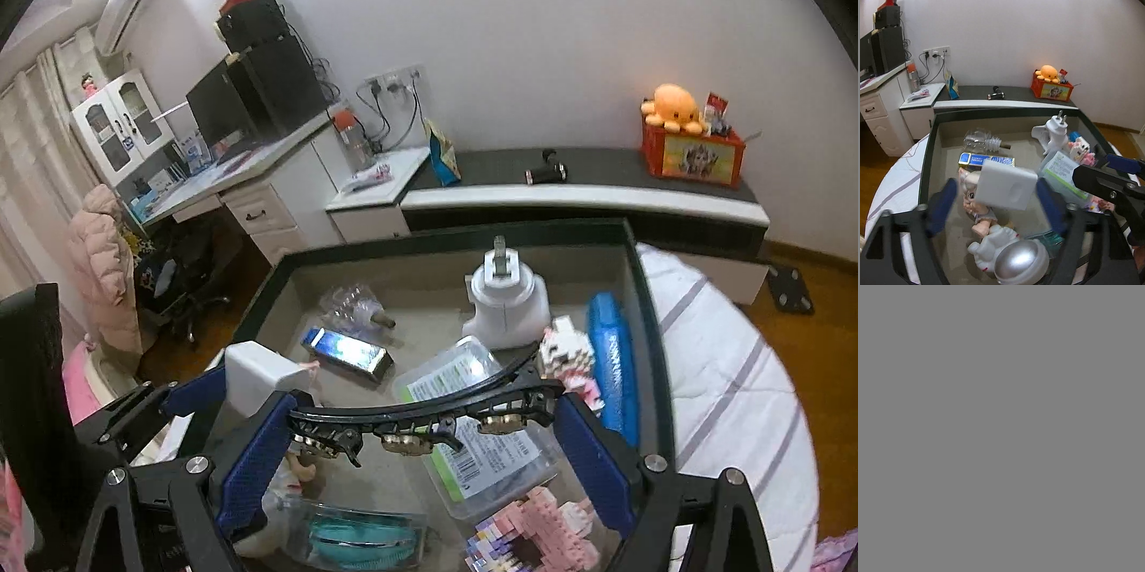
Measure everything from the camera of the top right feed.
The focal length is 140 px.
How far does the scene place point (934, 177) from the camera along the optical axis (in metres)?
0.151

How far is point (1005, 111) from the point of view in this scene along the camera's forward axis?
0.218m

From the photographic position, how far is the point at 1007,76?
1096 mm

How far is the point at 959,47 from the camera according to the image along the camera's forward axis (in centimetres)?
86.1

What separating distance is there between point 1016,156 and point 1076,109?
16.0 centimetres

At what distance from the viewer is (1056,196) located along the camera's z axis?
79 mm

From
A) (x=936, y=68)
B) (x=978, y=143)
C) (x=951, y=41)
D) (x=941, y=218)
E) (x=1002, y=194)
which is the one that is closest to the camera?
(x=941, y=218)

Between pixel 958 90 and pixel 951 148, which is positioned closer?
pixel 951 148

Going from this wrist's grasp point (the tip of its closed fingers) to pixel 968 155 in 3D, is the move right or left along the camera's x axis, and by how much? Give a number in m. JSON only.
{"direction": "left", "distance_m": 0.041}

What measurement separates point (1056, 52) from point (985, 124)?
1.173 metres

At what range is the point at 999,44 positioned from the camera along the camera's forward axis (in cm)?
88.4

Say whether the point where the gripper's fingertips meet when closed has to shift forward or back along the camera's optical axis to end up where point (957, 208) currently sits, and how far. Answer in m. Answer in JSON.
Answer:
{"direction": "forward", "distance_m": 0.019}

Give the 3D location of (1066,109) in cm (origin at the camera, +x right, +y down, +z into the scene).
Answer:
(12.8, -6.5, 24.0)

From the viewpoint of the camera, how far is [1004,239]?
9.4 centimetres

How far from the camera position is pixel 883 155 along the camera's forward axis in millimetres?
958

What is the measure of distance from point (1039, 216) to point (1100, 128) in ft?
6.665

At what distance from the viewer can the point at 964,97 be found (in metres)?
0.959

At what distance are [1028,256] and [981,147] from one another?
16.0 cm

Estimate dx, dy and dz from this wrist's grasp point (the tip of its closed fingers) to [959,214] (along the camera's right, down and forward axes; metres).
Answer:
(-0.046, 0.052, 0.014)

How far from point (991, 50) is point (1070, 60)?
0.729 metres

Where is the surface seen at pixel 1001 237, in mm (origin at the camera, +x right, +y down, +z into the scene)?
(0, 81, 95)

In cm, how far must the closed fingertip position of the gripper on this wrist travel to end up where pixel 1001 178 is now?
3.6

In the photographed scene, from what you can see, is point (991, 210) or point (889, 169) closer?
point (991, 210)

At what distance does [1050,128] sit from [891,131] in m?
1.070

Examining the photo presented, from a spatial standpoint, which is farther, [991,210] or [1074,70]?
[1074,70]

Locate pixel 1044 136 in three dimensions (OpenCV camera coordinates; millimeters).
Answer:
(73, -10, 225)

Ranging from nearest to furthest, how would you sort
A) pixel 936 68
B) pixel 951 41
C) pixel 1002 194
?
1. pixel 1002 194
2. pixel 951 41
3. pixel 936 68
